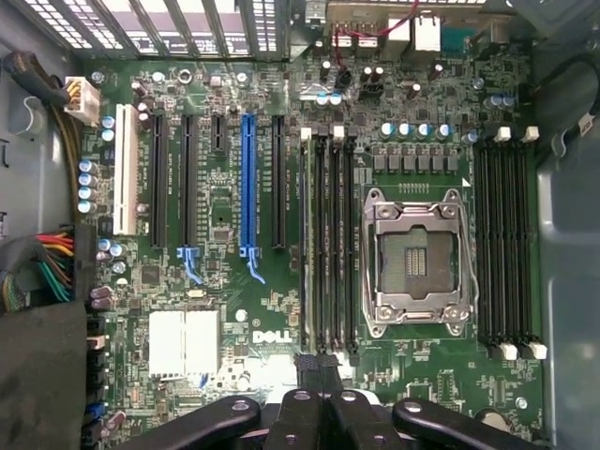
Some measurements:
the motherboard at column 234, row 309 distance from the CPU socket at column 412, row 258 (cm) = 12.9
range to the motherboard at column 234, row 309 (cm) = 25.5
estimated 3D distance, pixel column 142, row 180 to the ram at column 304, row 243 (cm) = 12.1
